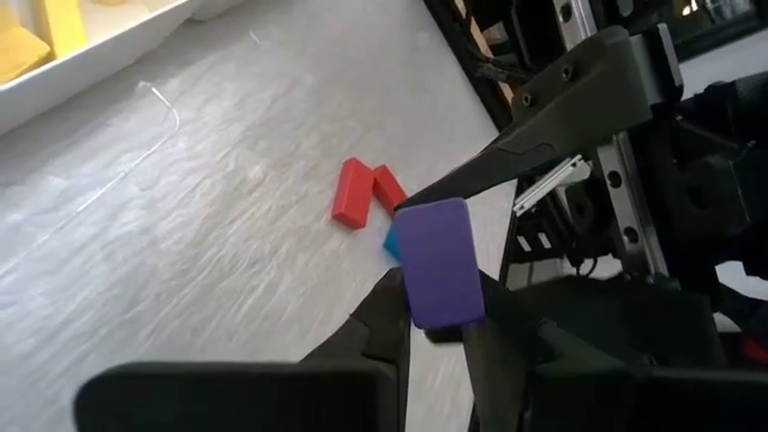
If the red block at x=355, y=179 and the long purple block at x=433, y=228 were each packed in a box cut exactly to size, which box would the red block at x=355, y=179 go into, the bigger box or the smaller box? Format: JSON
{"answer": "the bigger box"}
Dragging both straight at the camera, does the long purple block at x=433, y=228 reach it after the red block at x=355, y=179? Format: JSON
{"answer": "no"}
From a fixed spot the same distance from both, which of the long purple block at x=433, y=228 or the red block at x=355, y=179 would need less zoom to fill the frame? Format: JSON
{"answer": "the red block"}
